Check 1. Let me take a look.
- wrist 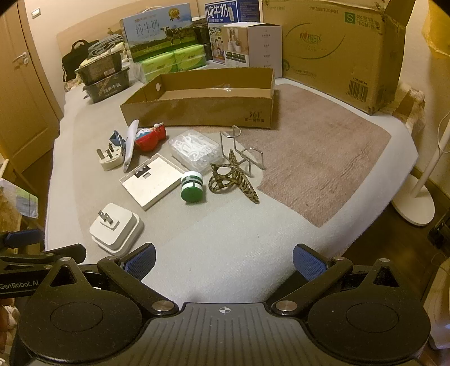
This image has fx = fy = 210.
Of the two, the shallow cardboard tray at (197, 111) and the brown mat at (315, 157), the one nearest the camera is the brown mat.
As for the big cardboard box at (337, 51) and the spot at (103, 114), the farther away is the spot at (103, 114).
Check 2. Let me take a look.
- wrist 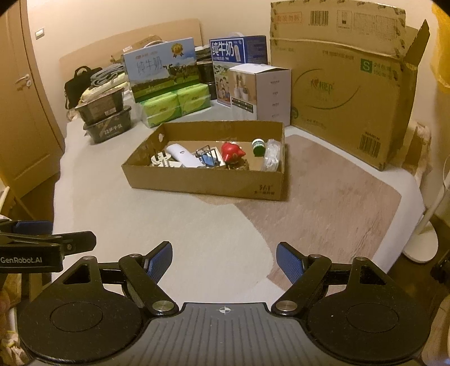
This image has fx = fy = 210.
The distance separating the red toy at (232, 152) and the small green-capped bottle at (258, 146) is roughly 7.0 cm.
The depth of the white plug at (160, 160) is 49.0 cm.
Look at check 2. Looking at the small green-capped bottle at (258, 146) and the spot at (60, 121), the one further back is the spot at (60, 121).
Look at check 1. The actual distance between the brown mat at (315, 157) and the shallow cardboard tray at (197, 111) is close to 23.9 cm.
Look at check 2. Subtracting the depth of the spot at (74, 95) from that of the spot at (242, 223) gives -84.4 cm.
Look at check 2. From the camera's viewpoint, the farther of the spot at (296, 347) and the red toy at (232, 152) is the red toy at (232, 152).
